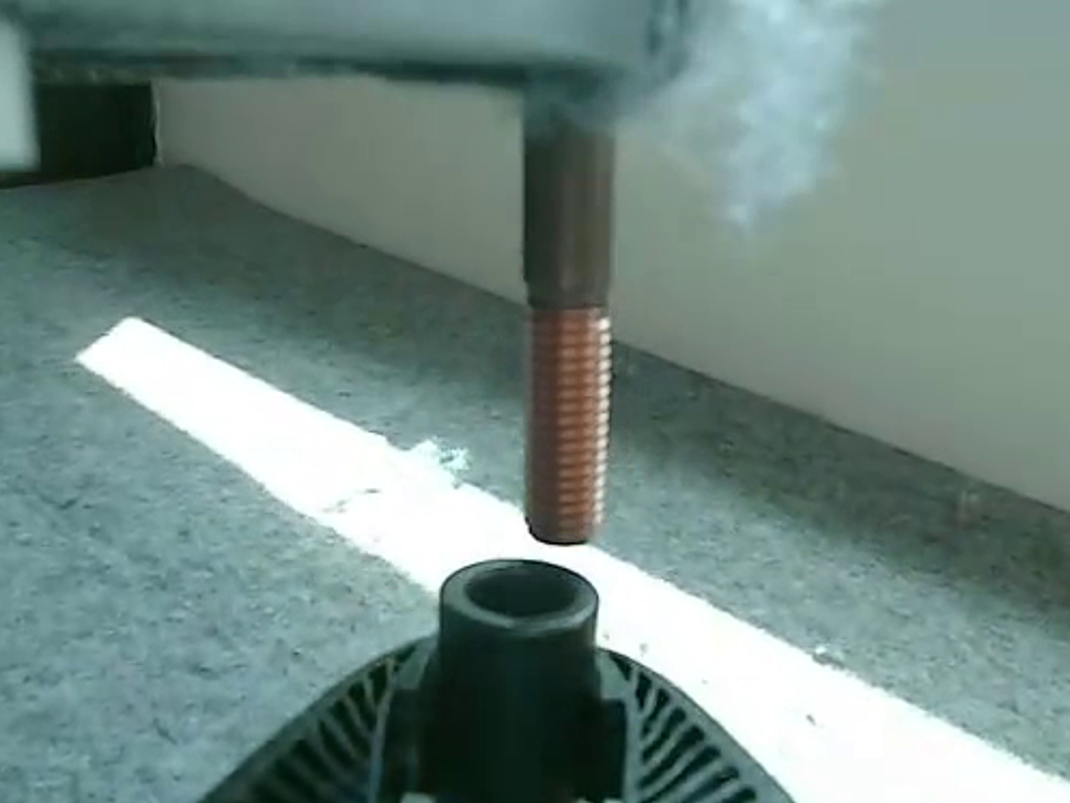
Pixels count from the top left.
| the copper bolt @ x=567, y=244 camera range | 106 mm |
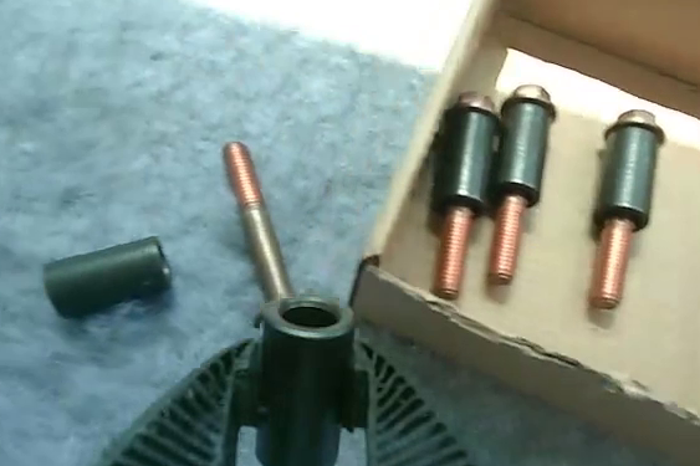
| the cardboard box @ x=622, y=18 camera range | 222 mm |
